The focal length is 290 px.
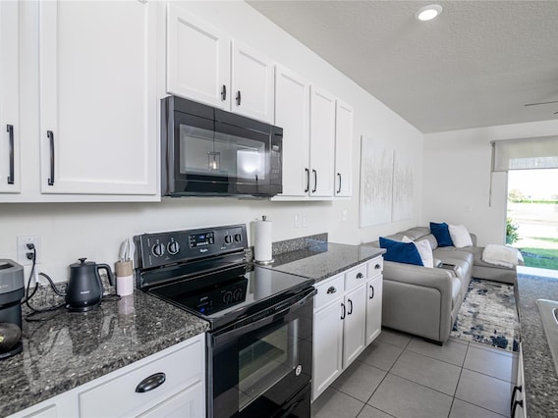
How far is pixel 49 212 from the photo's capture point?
119cm

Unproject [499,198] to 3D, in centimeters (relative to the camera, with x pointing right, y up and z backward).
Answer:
(420, 20, -551)

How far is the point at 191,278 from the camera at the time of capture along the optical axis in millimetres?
1590

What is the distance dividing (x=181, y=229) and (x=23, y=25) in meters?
1.07

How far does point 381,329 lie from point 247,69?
281 centimetres

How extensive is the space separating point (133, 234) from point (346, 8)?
2.05m

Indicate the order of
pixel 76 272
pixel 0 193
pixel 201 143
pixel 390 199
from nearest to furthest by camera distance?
pixel 0 193 → pixel 76 272 → pixel 201 143 → pixel 390 199

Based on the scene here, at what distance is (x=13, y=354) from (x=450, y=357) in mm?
2978

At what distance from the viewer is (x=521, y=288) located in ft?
5.01

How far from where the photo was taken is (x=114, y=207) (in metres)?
1.38

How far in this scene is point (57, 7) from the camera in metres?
0.98

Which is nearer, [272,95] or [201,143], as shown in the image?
[201,143]

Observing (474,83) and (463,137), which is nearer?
(474,83)

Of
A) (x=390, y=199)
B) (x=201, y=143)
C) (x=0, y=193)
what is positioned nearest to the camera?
(x=0, y=193)

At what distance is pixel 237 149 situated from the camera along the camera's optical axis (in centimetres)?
157

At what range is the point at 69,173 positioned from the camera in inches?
40.2

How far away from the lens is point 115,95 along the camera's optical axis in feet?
3.74

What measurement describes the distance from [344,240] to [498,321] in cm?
191

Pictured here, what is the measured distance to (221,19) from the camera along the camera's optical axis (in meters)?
1.84

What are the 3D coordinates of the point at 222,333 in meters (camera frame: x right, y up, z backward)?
(-0.22, -0.48, -1.10)

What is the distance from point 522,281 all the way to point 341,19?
6.95 ft

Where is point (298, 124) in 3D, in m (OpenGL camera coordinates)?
(0.14, 0.62, -2.10)

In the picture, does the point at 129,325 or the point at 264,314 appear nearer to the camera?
the point at 129,325
